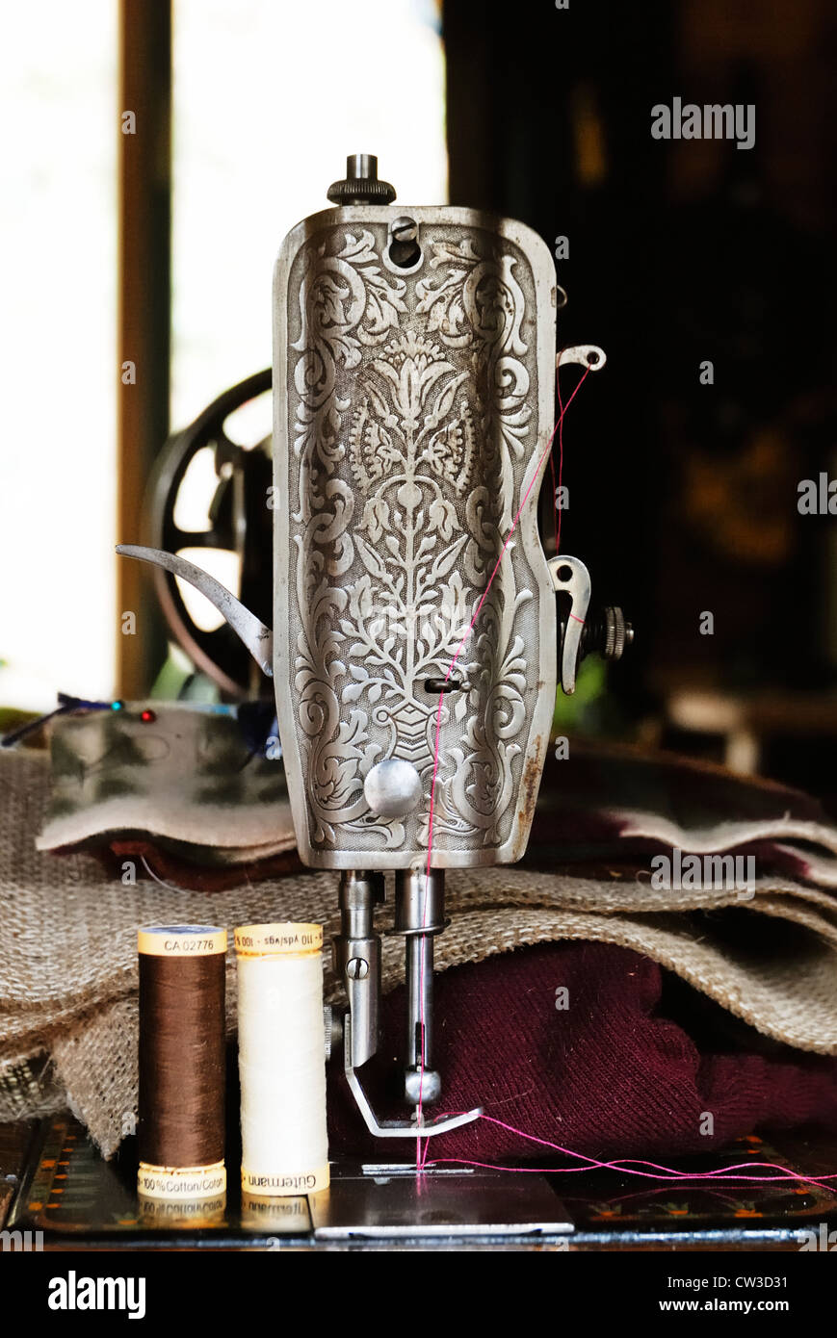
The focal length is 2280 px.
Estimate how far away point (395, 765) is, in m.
0.457
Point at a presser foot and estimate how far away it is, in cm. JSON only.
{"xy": [397, 1124], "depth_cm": 46.6}
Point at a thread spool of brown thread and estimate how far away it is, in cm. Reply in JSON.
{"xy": [181, 1061], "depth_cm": 44.8}
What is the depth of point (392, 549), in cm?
45.8
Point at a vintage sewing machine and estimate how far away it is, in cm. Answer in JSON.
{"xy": [405, 569], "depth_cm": 45.8}
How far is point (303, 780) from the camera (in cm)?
46.4
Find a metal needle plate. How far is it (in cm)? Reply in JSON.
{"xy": [434, 1206], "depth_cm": 44.2}
